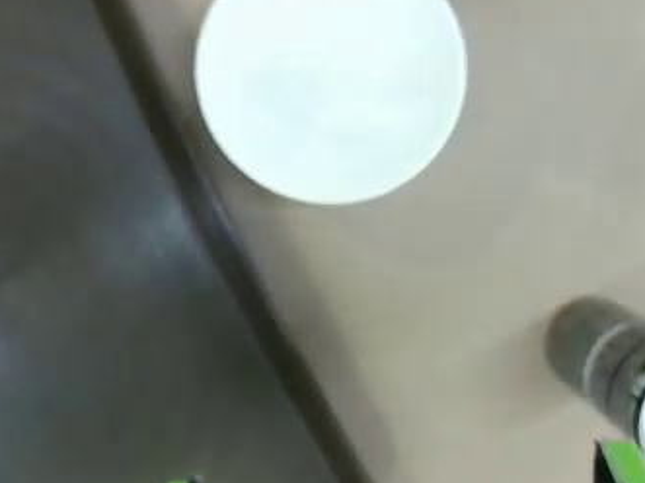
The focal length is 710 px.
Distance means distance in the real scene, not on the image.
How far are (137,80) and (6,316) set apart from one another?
0.447 feet

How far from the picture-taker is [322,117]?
0.943 feet

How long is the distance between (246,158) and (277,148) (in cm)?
1.3

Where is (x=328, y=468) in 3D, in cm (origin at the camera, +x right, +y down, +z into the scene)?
(0.2, 11.9, 36.0)

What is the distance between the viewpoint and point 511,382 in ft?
1.19

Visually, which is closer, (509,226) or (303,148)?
(303,148)

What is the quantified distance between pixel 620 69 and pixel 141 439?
316 millimetres

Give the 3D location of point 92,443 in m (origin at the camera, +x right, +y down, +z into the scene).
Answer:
(-0.121, 0.106, 0.349)

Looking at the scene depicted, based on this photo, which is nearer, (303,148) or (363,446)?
(303,148)

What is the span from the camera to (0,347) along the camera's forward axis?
13.30 inches

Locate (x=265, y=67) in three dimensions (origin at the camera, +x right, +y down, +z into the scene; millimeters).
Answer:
(-24, -71, 283)

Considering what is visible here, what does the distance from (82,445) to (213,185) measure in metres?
0.16

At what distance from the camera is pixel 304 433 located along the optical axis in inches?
13.99

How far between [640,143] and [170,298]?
0.839 ft

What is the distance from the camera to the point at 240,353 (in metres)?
0.35

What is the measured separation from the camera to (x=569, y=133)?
13.55 inches

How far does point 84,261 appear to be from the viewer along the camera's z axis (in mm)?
334

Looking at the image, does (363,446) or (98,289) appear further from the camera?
(363,446)

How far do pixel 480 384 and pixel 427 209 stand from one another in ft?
0.32

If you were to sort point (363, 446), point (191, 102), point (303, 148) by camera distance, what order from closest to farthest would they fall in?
point (303, 148) < point (191, 102) < point (363, 446)

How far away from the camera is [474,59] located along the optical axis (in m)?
0.34

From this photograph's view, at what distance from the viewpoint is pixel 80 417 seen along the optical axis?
346mm

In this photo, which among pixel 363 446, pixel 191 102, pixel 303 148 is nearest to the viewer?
pixel 303 148
